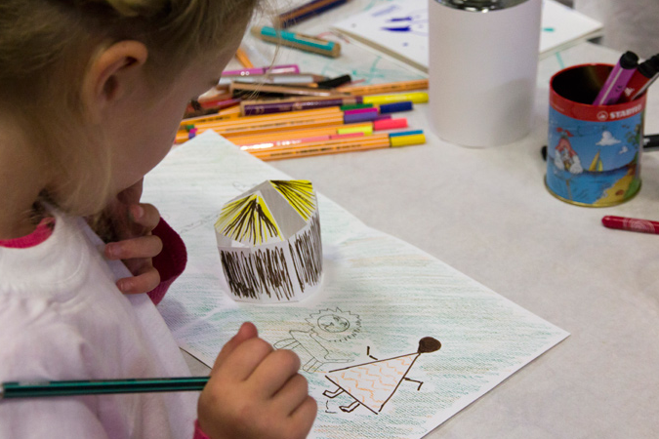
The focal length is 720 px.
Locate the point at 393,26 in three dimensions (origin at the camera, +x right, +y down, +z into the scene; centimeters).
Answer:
(9, -28, 104)

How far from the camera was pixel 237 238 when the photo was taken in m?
0.60

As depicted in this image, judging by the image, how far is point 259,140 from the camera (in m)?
0.85

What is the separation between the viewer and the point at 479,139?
809mm

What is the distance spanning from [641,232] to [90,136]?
50cm

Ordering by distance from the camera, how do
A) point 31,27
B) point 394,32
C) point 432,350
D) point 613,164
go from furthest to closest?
1. point 394,32
2. point 613,164
3. point 432,350
4. point 31,27

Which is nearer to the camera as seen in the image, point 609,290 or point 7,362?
point 7,362

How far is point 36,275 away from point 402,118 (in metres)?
0.54

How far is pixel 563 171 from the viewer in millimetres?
701

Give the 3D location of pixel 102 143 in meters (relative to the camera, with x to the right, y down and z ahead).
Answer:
(-0.14, -0.05, 0.45)

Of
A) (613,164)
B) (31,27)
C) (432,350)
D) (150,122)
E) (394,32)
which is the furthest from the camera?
(394,32)

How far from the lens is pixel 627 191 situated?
70cm

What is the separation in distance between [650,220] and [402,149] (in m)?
0.28

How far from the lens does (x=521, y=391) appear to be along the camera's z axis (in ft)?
1.71

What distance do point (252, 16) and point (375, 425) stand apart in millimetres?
295

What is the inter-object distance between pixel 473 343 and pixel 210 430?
0.23m

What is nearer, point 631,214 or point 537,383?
point 537,383

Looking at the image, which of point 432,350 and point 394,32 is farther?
point 394,32

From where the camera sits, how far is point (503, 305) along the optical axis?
0.59 m

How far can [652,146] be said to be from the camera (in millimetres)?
759

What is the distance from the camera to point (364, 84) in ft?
3.06

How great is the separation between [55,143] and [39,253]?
2.6 inches

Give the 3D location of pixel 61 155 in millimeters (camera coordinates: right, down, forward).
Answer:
(-166, -40, 446)
